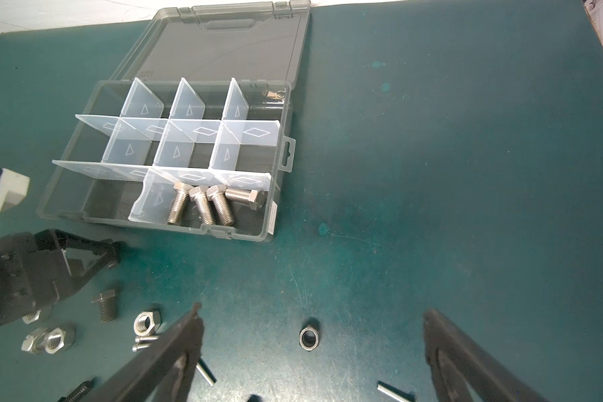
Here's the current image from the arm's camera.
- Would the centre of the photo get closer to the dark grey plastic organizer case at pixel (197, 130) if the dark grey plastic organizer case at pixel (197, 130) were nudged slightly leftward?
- No
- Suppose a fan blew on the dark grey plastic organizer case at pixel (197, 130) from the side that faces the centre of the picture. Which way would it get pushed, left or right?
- Left
